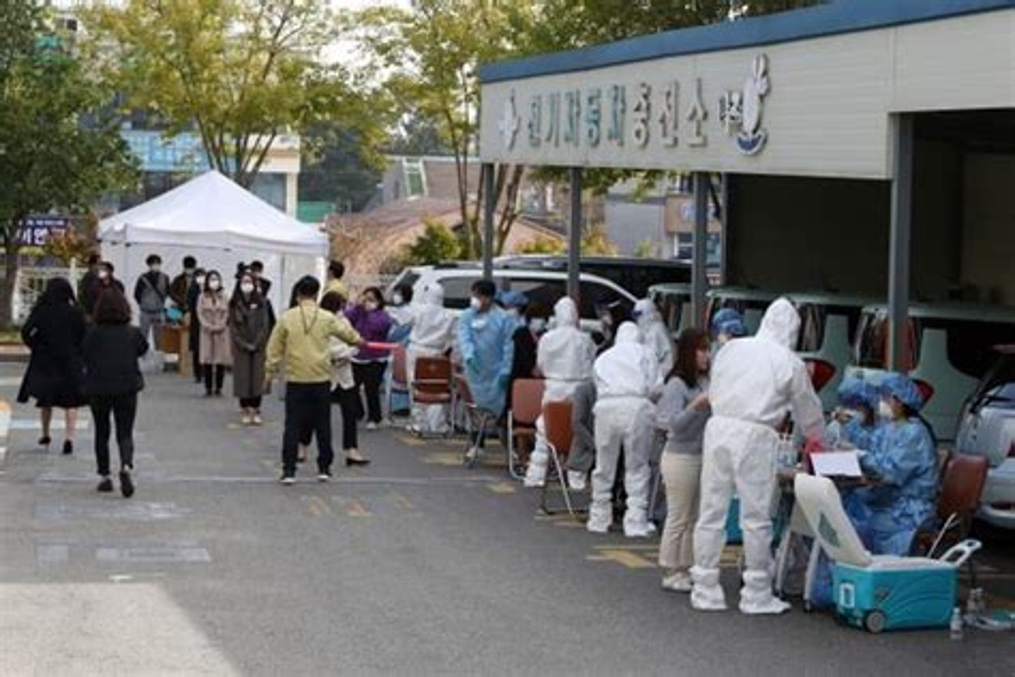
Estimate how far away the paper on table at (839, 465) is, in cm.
1183.6
